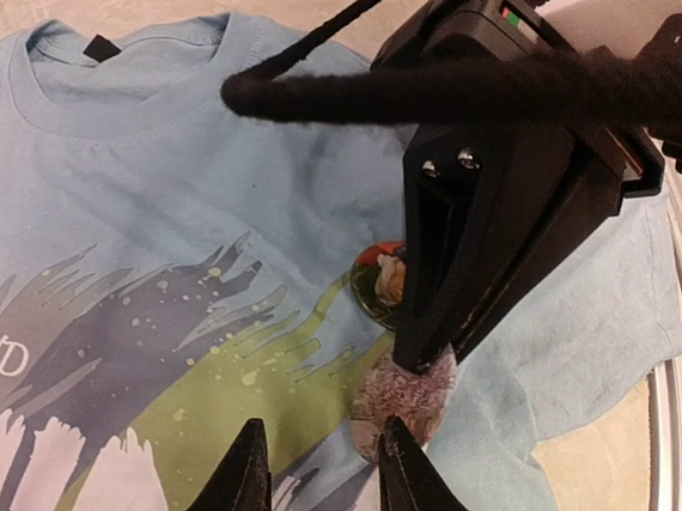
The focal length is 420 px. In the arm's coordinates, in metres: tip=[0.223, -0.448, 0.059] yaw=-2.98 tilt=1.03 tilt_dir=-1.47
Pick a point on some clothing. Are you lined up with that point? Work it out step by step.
Clothing: pixel (147, 248)
Where the gripper would land, going straight down: (311, 443)
Gap right in the picture ≈ -0.067 m
Gap up in the picture ≈ 0.074 m
Picture right, in the arm's axes = (cos(yaw), sin(yaw)) = (cos(-2.98), sin(-2.98)) = (-0.987, -0.161)
Picture up, in the arm's axes = (-sin(yaw), cos(yaw)) = (0.161, -0.987)
Move = gap right · picture right + gap up · picture up = -0.067 · (-0.987, -0.161) + 0.074 · (0.161, -0.987) = (0.078, -0.062) m
Target = tip + move = (0.223, -0.448) + (0.078, -0.062) = (0.301, -0.510) m
Length of the move = √(0.078² + (-0.062)²) = 0.100 m
Lined up (within 0.02 m)? 0.100 ≥ 0.02, so no
